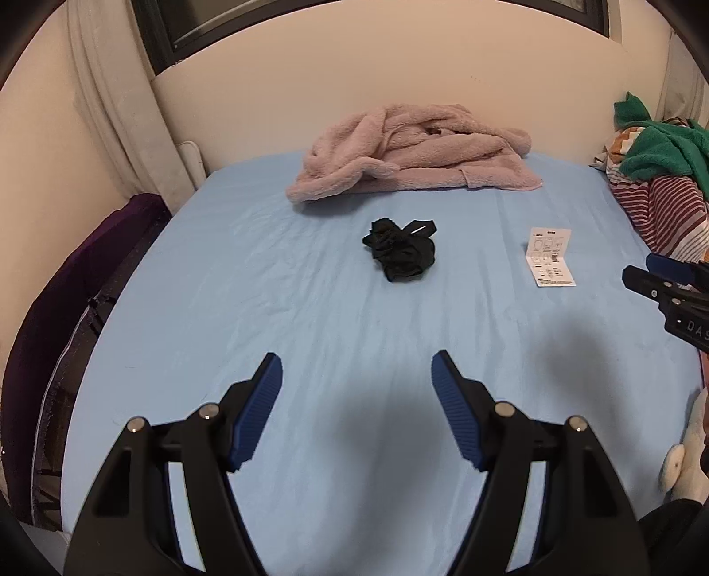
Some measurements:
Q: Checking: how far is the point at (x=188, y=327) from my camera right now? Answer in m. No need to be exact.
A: about 0.44 meters
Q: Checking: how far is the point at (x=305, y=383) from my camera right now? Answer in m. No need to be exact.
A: about 0.35 meters
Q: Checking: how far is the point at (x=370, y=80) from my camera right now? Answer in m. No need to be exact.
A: about 0.60 meters
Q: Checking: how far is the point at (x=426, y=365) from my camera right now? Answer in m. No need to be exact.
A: about 0.34 meters
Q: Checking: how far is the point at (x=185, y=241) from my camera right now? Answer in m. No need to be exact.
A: about 0.62 meters
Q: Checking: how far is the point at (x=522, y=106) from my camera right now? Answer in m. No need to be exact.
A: about 0.54 meters
